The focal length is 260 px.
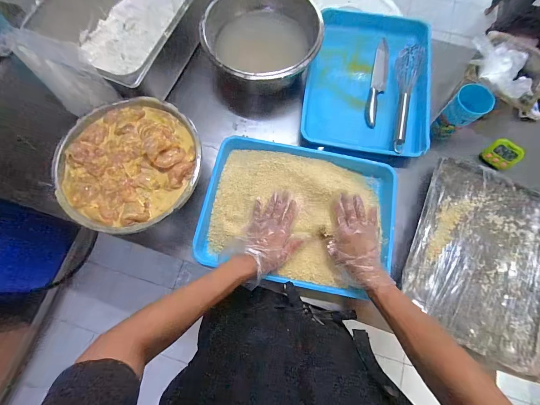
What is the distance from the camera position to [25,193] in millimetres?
925

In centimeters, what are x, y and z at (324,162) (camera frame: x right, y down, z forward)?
(13.2, -9.5, 62.2)

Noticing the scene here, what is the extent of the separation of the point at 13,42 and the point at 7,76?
38.5 centimetres

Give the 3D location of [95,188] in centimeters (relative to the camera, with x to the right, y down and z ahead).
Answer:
(-33.5, -2.7, 49.8)

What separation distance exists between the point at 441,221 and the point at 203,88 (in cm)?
68.2

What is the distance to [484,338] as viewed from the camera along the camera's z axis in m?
0.505

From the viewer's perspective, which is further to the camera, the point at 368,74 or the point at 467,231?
the point at 368,74

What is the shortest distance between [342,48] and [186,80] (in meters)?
0.429

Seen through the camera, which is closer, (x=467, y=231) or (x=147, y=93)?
(x=467, y=231)

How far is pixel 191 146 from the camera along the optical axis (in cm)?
53.9

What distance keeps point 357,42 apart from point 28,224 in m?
1.287

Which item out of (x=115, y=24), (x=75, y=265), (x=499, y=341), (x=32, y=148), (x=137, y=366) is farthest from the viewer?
(x=75, y=265)

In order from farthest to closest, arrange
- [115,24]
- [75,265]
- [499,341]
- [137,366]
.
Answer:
[75,265], [115,24], [499,341], [137,366]

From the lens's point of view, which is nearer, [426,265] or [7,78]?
[426,265]

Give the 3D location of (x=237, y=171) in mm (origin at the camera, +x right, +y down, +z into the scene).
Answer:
(-75, -72, 602)

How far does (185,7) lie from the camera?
0.583 meters

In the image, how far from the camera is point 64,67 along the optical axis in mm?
522

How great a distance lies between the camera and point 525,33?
5.186 feet

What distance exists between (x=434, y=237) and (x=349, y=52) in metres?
0.517

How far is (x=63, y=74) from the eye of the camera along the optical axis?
0.529m

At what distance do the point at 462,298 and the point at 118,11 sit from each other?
1.115 meters

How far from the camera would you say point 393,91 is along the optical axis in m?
0.672

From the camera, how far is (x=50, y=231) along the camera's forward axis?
1.084m
